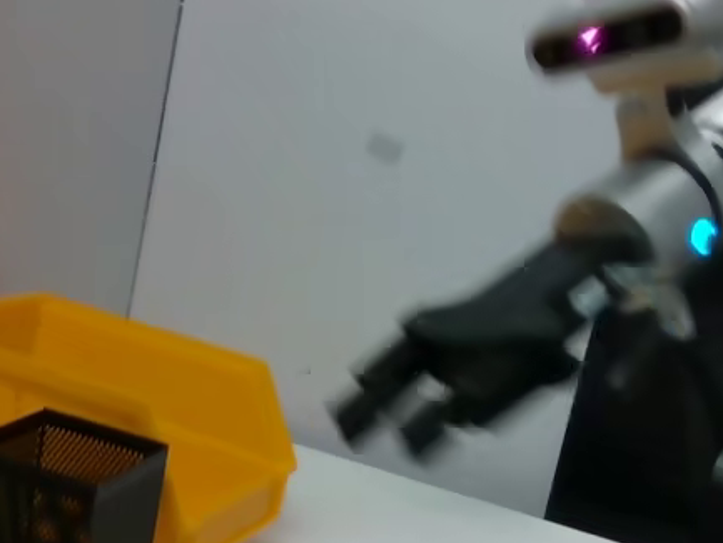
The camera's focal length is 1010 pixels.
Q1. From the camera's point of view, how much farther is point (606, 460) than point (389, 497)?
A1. 98.0 cm

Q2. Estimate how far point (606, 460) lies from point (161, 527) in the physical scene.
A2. 137.0 cm

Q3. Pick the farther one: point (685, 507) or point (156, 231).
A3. point (685, 507)

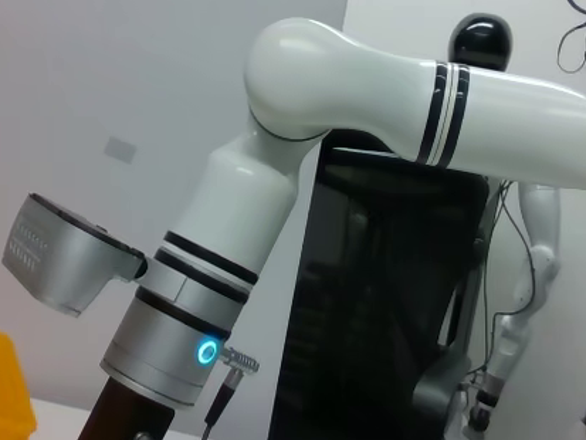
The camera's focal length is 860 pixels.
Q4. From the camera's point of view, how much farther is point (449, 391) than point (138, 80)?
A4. 59.0 cm

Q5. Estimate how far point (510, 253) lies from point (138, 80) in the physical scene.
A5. 181.8 cm

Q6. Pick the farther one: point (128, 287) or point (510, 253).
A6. point (510, 253)

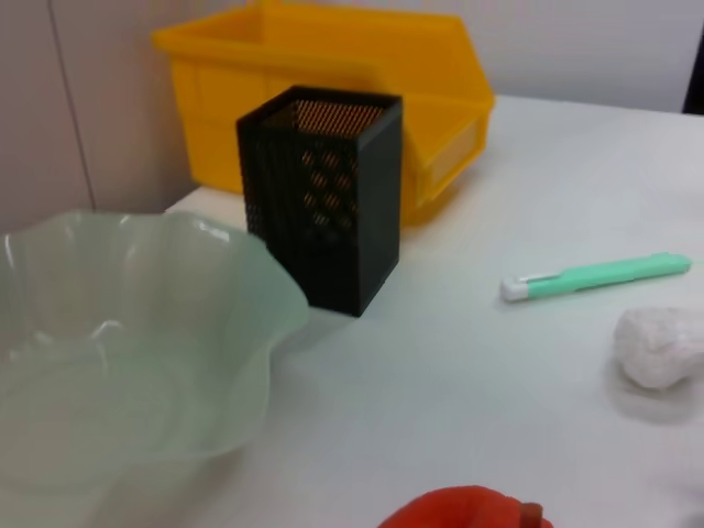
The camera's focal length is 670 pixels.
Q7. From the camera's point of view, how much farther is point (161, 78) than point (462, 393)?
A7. 19.2 cm

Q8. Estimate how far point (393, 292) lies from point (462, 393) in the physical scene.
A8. 9.5 cm

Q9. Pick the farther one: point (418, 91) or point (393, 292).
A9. point (418, 91)

